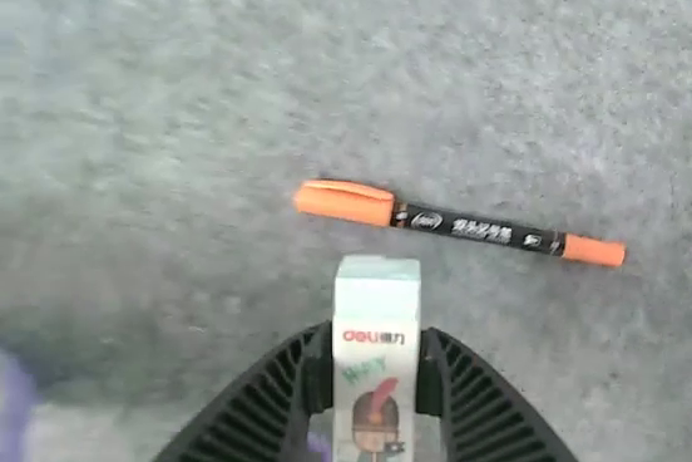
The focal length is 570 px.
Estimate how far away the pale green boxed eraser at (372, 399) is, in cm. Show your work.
Physical size ≈ 1.8 cm
Opposite edges: (334, 398), (414, 401)
Size in pixels = √((414 − 334)² + (401 − 398)²) = 80 px
Distance from the camera = focal length × physical size ÷ size in pixels = 570 × 1.8 ÷ 80 = 12.8 cm
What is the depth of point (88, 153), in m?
0.26
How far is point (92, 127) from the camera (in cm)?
25.8
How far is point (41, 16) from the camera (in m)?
0.27
